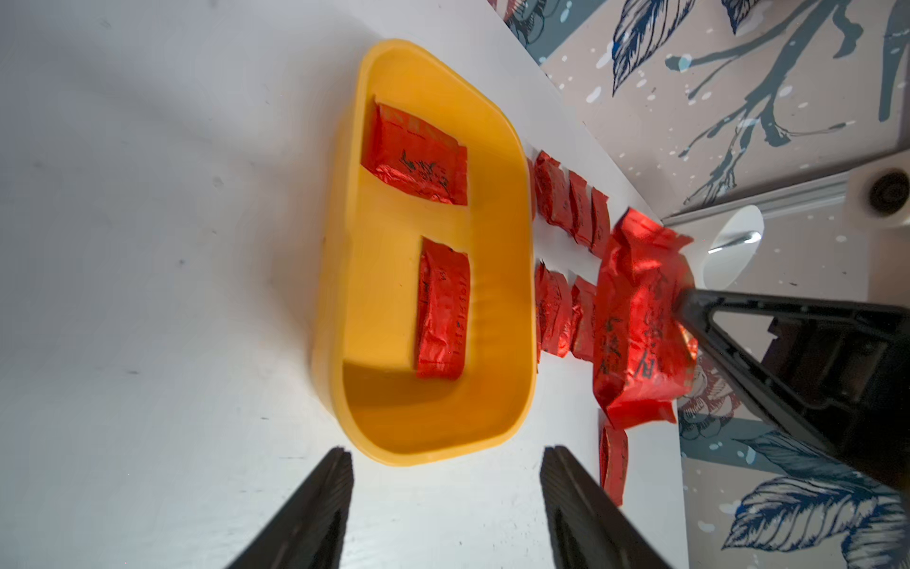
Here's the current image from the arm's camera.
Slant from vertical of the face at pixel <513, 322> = 6°
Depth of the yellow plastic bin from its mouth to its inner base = 6 centimeters
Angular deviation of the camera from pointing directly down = 43°
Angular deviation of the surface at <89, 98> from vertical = 90°
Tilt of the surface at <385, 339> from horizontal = 1°
